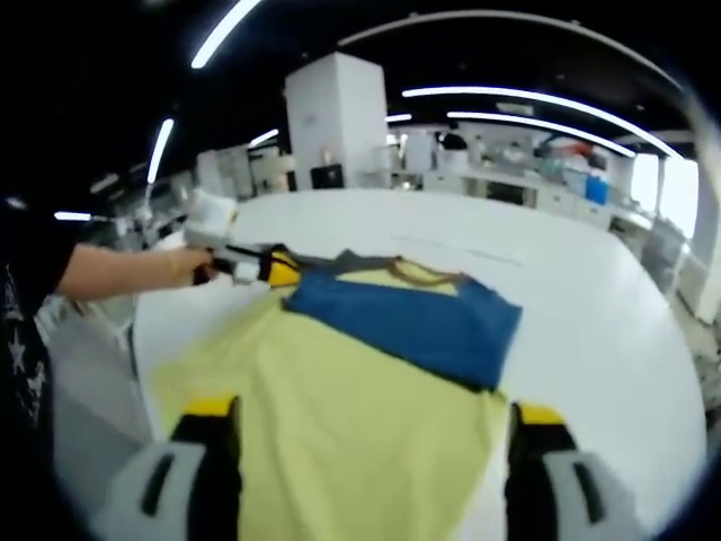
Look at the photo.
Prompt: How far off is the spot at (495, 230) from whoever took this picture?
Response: The spot at (495, 230) has a depth from the camera of 55.5 cm.

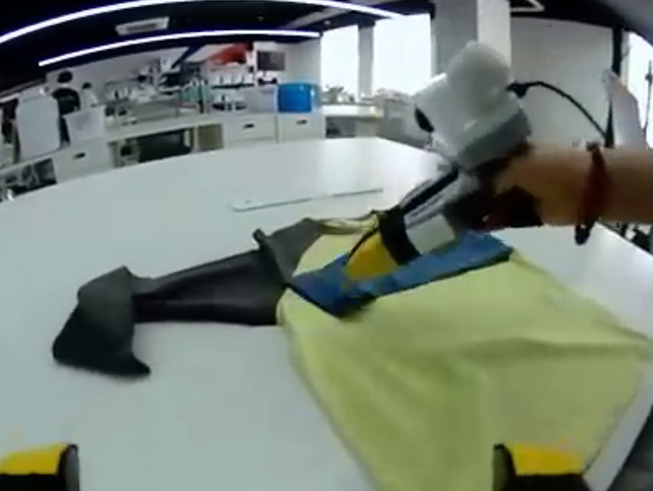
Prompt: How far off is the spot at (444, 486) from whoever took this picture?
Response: The spot at (444, 486) has a depth from the camera of 16.5 cm.

